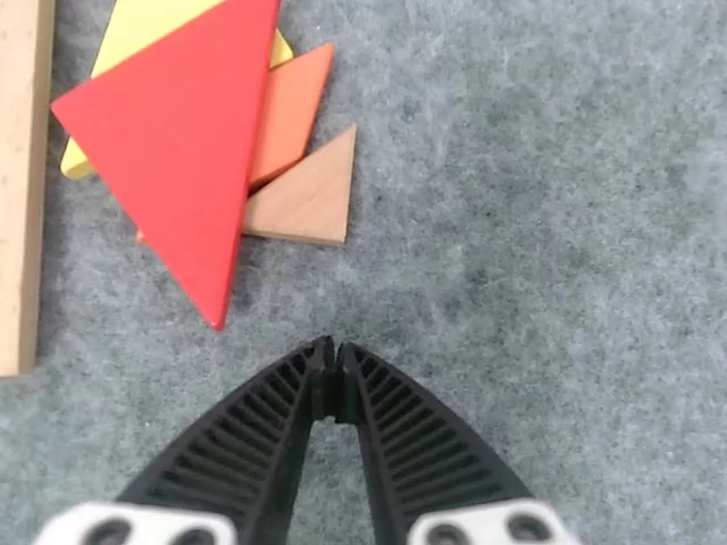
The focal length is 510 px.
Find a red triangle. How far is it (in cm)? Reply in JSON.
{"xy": [165, 124], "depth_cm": 12.4}
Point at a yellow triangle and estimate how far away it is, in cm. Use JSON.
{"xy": [140, 22], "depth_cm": 13.4}
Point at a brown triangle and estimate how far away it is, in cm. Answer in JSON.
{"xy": [301, 207], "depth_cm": 13.2}
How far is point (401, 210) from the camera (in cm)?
14.6
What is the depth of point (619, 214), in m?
0.158
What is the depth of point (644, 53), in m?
0.166
